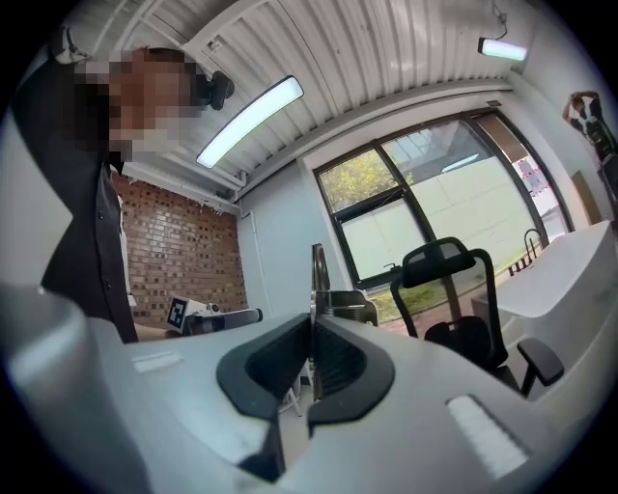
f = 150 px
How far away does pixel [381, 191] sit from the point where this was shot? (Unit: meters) approximately 1.60 m
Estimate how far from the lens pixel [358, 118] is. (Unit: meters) approximately 1.41 m
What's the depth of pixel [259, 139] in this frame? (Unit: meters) approximately 1.58 m
